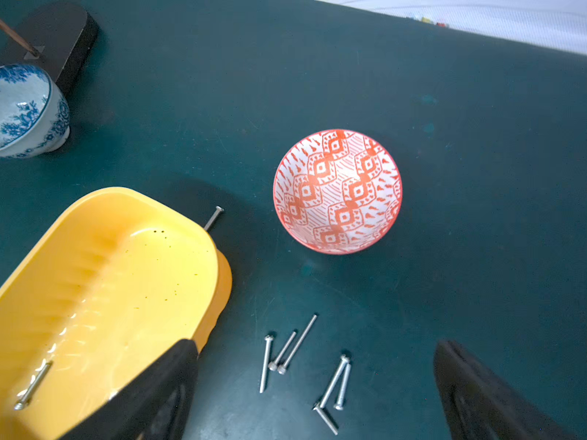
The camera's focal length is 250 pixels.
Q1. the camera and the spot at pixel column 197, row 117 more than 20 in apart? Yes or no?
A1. No

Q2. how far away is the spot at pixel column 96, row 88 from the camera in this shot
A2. 0.392 m

